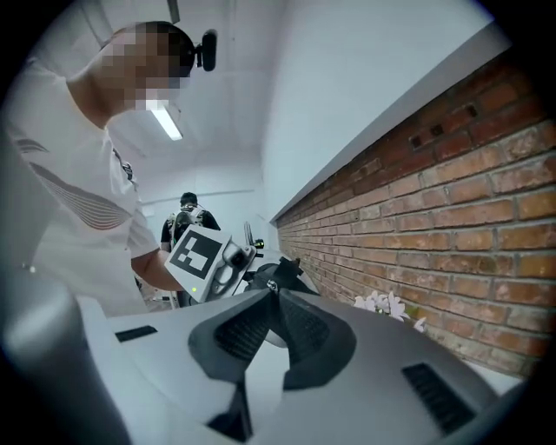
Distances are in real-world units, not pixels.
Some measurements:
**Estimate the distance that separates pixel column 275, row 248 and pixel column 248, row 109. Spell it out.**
Two hundred forty-seven centimetres

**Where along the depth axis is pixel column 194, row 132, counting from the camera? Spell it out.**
One hundred eighty-seven centimetres

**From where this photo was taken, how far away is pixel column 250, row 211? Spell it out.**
Two hundred sixty centimetres

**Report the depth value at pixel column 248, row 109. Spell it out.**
One hundred sixty-five centimetres

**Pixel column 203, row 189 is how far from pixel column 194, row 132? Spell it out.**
One hundred twelve centimetres

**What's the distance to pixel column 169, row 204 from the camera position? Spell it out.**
Two hundred thirty centimetres

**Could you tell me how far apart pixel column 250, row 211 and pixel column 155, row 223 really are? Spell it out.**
Two hundred twelve centimetres

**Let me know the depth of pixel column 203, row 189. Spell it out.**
Two hundred forty-five centimetres

